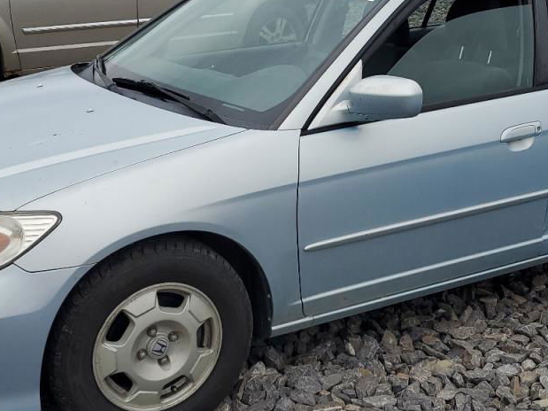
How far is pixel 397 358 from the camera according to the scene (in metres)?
3.74

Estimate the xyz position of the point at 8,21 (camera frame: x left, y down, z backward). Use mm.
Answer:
(2148, -1489, -7551)

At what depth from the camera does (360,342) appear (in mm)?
3839

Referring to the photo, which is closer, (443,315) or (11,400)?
(11,400)

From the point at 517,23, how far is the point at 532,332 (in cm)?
131

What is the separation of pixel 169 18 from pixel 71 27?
372 centimetres

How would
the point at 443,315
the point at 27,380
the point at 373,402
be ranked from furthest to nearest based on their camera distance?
the point at 443,315, the point at 373,402, the point at 27,380

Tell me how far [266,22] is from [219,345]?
1480mm

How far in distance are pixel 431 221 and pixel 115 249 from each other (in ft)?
4.15

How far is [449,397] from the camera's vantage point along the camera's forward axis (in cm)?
346

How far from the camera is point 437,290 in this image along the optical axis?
12.1ft

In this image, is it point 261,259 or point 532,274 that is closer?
point 261,259

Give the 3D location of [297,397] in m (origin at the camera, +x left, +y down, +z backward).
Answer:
(-0.09, 0.70, -3.43)

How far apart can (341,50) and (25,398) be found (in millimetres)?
1598

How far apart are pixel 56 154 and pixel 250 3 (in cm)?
139

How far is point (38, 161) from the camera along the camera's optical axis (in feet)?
9.96

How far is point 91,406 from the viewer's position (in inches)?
117

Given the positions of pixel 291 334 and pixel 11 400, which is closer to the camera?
pixel 11 400

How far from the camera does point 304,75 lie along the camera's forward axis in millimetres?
3341

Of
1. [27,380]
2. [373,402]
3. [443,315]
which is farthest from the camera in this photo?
[443,315]

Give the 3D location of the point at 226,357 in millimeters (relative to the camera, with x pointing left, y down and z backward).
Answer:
(161, 513, -3169)

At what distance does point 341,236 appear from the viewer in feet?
10.9

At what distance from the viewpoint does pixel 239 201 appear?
305 cm
